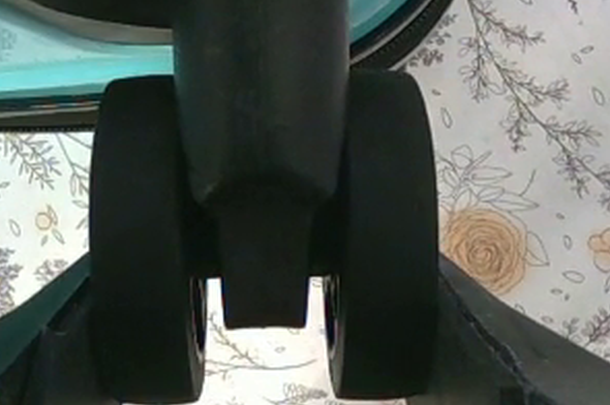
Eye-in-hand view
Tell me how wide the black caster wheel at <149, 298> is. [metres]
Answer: Around 0.015 m across.
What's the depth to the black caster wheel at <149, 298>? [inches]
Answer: Approximately 4.5 in.
